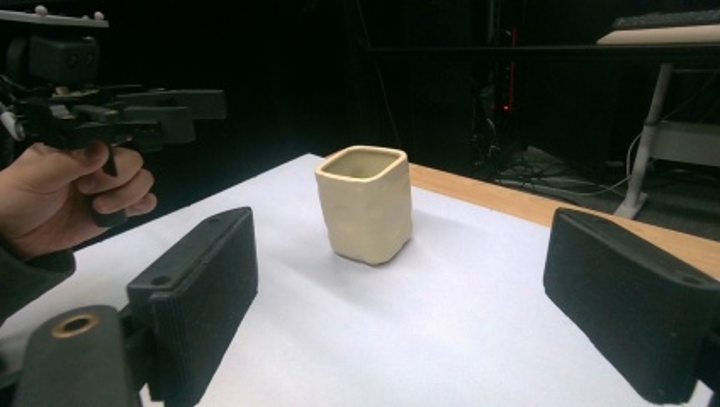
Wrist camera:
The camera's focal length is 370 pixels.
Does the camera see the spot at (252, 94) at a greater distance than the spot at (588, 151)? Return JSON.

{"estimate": false}

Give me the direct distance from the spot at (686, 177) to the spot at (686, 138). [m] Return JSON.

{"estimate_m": 0.47}

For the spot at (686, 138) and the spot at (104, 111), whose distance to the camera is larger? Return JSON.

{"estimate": "spot at (686, 138)"}

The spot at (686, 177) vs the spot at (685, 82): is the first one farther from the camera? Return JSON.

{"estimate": true}

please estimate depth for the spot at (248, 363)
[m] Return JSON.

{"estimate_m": 0.31}

